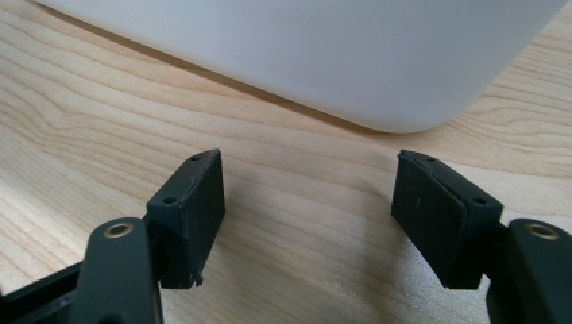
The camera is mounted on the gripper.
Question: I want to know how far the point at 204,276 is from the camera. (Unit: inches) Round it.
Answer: 4 inches

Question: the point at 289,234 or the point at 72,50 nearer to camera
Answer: the point at 289,234

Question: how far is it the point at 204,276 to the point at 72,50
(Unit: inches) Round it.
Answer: 5 inches

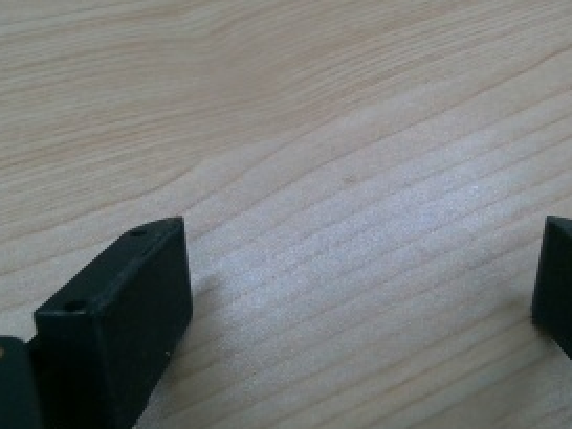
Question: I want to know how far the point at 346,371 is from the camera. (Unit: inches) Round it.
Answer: 4 inches

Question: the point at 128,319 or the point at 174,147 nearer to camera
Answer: the point at 128,319

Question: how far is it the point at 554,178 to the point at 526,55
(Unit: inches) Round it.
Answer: 2 inches

